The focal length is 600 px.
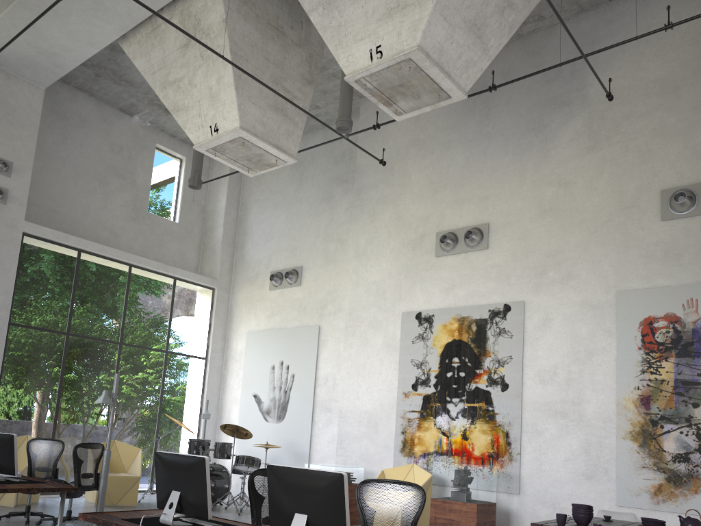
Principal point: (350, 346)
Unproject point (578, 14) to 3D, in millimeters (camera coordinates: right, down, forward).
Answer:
(3707, -5415, 9793)

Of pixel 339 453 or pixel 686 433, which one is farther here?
pixel 339 453

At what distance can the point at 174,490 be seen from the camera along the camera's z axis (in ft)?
15.7

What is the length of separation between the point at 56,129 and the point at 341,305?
705cm

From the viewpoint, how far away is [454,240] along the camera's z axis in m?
10.5

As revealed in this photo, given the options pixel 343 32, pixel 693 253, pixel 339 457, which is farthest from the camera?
pixel 339 457

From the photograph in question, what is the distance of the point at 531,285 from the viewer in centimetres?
957

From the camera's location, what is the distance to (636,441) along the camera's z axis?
26.9ft

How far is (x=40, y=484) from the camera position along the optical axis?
22.8 feet

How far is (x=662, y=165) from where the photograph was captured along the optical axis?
861 centimetres

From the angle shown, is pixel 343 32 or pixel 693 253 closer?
pixel 343 32

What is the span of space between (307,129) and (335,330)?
4.99 meters

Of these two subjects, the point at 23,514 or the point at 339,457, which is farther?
the point at 339,457

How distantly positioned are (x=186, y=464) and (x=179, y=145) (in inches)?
485

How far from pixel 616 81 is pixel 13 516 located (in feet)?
36.9

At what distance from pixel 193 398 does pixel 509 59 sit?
27755 mm

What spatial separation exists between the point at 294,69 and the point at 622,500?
26.7 feet

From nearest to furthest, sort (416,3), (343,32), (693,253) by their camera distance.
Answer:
(416,3) → (343,32) → (693,253)

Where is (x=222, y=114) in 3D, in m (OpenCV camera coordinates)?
(-1.89, -3.44, 8.89)

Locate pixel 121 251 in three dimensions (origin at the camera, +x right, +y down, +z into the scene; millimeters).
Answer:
(-4888, -2026, 12835)

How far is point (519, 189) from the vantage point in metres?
9.98

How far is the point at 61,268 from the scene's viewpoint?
29.8 meters

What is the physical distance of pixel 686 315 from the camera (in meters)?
8.08
